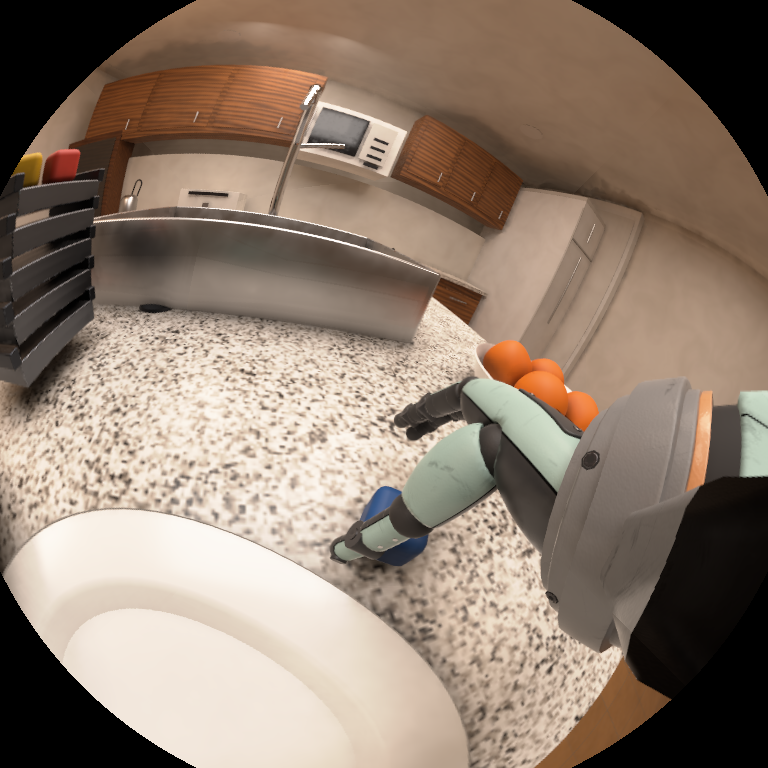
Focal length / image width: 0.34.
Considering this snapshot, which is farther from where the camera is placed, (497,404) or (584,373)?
(584,373)

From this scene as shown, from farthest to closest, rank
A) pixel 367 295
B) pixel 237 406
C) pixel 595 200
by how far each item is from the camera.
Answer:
pixel 595 200 > pixel 367 295 > pixel 237 406

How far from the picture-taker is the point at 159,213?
36.3 centimetres

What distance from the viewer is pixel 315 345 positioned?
0.321m

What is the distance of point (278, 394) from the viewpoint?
0.736ft

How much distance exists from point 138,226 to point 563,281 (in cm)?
309.3

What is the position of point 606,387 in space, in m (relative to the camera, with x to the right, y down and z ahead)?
(2.409, 0.038, 2.057)

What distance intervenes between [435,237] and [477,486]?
332.7 cm

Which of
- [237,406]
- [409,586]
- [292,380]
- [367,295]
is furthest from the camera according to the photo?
[367,295]

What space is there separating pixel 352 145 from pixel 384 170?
381 mm

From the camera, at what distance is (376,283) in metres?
0.347

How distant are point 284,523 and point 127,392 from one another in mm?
181

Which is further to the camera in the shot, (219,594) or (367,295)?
(367,295)

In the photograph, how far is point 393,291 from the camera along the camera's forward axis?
0.363 meters

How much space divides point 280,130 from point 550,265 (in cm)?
294.4

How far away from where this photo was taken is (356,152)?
5.134 ft

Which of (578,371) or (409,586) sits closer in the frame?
(409,586)

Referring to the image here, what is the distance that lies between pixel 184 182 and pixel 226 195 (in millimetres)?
840

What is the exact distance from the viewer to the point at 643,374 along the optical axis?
5.424 ft

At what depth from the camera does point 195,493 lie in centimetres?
12.1

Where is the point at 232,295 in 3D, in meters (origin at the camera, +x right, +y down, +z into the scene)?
(-0.203, -0.119, 0.290)

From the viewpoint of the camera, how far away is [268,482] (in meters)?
0.152

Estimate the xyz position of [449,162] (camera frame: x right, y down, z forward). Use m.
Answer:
(0.695, -2.351, 1.958)
